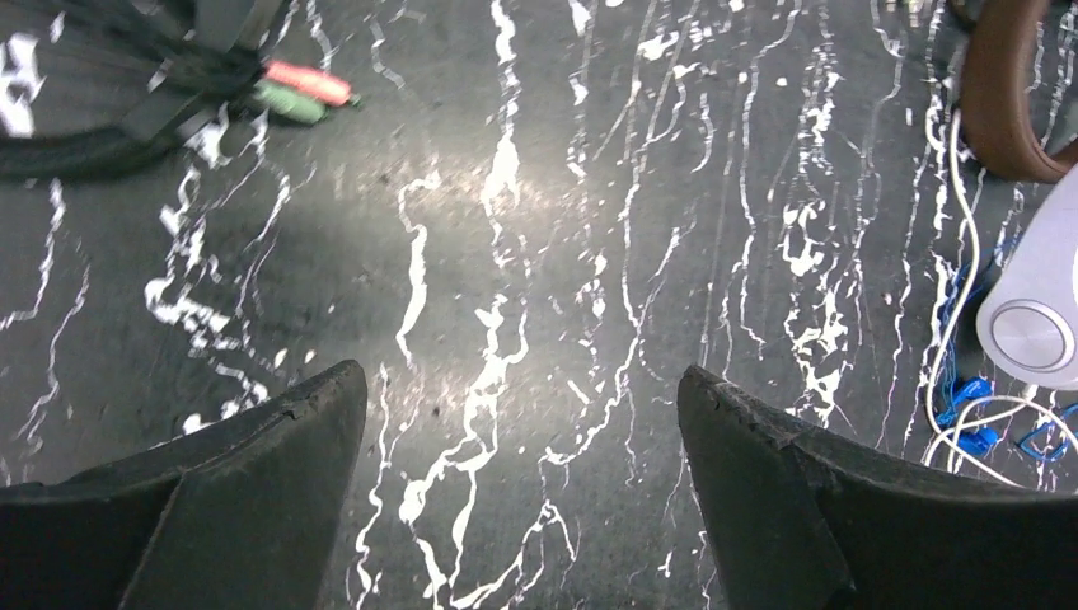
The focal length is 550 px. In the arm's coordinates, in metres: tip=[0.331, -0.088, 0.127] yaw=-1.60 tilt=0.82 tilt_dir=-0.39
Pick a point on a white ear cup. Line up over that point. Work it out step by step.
White ear cup: pixel (1037, 305)
Going straight down, the gripper lands at: (437, 319)
Error right in the image ~ 0.367 m
Error up in the image ~ -0.002 m
Image right, in the arm's axes = (cos(yaw), sin(yaw)) = (cos(-1.60), sin(-1.60)) = (-0.029, -1.000)
Image up, in the arm's axes = (-sin(yaw), cos(yaw)) = (1.000, -0.029)
Move = error right * image right + error up * image up = 0.367 * (-0.029, -1.000) + (-0.002) * (1.000, -0.029) = (-0.013, -0.367) m
Target = tip + move = (0.331, -0.088) + (-0.013, -0.367) = (0.318, -0.455) m
Distance to move = sqrt((-0.013)**2 + (-0.367)**2) = 0.367 m
Already lined up (within 0.02 m)? 0.367 >= 0.02, so no
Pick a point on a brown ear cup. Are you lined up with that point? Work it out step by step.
Brown ear cup: pixel (1004, 102)
Going straight down, the gripper lands at: (437, 319)
Error right in the image ~ 0.333 m
Error up in the image ~ 0.119 m
Image right, in the arm's axes = (cos(yaw), sin(yaw)) = (cos(-1.60), sin(-1.60)) = (-0.029, -1.000)
Image up, in the arm's axes = (-sin(yaw), cos(yaw)) = (1.000, -0.029)
Move = error right * image right + error up * image up = 0.333 * (-0.029, -1.000) + 0.119 * (1.000, -0.029) = (0.109, -0.336) m
Target = tip + move = (0.331, -0.088) + (0.109, -0.336) = (0.440, -0.424) m
Distance to move = sqrt(0.109**2 + (-0.336)**2) = 0.353 m
Lined up (within 0.02 m)? 0.353 >= 0.02, so no
